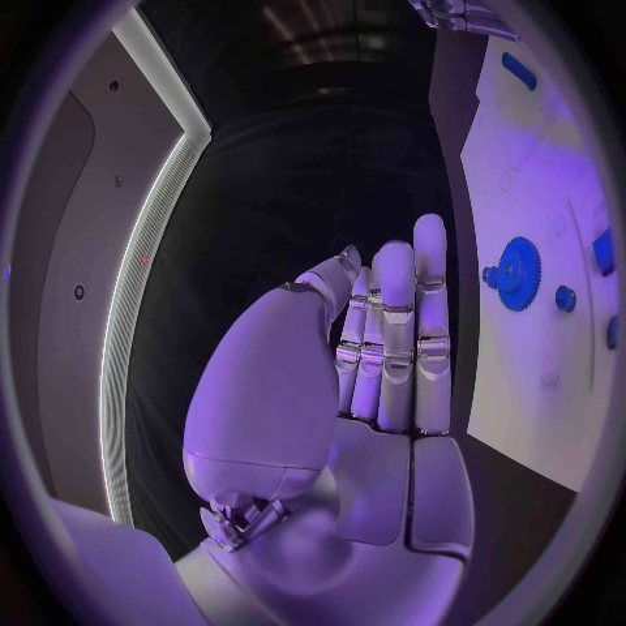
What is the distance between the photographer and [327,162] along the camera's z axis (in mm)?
668

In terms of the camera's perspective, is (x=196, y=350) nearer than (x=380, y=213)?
No

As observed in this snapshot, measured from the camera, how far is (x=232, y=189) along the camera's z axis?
2.661 ft

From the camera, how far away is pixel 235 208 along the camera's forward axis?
77.1 cm

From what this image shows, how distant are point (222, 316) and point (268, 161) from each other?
2.178 feet

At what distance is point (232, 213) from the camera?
2.519ft

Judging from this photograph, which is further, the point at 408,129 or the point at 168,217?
the point at 168,217

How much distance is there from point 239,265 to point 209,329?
254 mm

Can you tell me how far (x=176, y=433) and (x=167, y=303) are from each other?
22.25 inches

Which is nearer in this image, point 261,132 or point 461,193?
point 461,193

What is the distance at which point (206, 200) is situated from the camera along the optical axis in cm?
87.0

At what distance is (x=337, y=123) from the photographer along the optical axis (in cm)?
70.7

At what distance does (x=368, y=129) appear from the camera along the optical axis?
651 millimetres

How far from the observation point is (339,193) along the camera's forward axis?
2.040ft

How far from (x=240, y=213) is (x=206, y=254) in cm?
23.5

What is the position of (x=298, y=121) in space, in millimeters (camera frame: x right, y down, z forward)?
(-103, -876, 788)

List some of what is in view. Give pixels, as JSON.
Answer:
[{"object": "blue gear", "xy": [518, 273]}, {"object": "long blue bar", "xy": [518, 69]}]

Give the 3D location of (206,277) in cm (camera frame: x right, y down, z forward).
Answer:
(-51.1, -14.0, 73.8)
